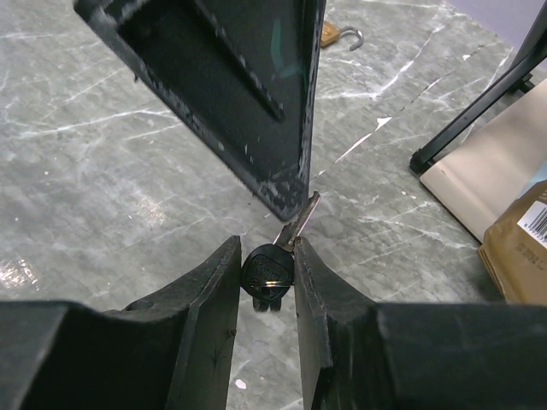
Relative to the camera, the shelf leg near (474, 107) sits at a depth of 0.31 m.
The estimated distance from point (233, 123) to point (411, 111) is 0.34 m.
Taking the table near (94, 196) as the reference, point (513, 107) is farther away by 0.09 m.
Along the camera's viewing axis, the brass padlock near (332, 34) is 0.42 m out.
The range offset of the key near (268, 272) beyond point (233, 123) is 0.04 m.
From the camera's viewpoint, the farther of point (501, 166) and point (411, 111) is point (411, 111).
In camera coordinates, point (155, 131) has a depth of 0.32 m.
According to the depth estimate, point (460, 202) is 0.32 m from the camera.
